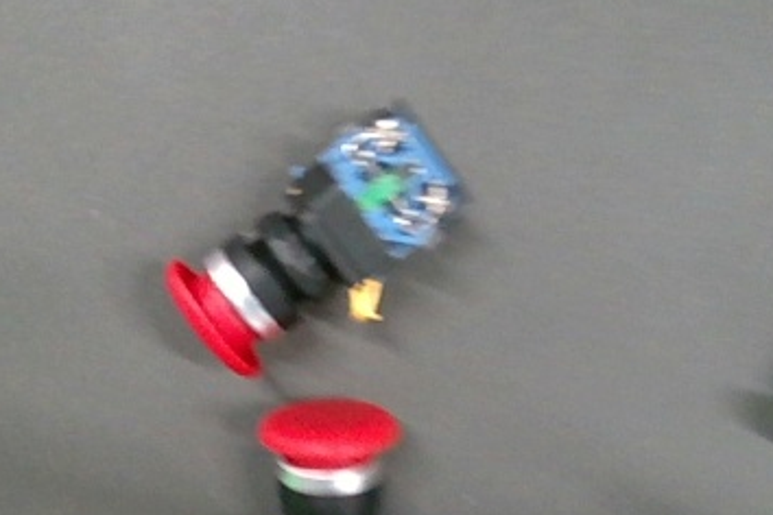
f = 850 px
**From which side should air be blown at the red cap located at [204, 306] to move it toward the photo's middle, left or right?**
left

**If the screen darkens row by row starting at the top, which of the red-capped button located at [315, 433] or the red cap located at [204, 306] goes dark first?**
the red cap

**Imagine arms parked at each side of the frame. Which arm, left or right, would need to stretch more to reach the red cap located at [204, 306]?**
right

